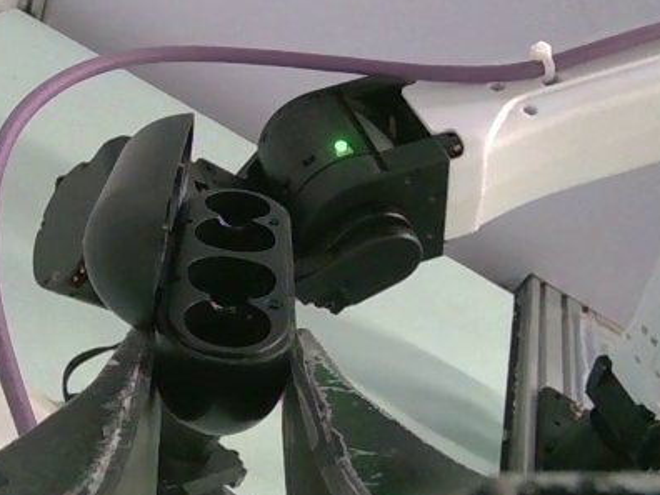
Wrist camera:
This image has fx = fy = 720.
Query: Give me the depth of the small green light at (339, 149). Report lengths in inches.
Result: Around 11.6 inches.
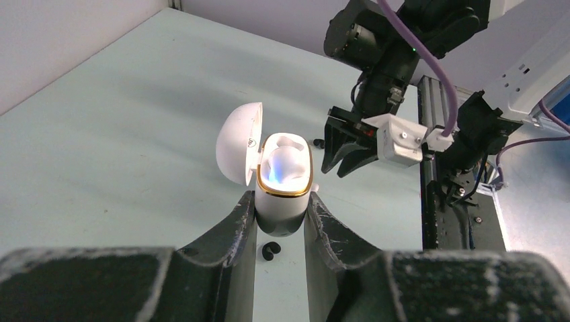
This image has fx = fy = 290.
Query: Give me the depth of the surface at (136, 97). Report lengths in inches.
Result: Around 21.4 inches.
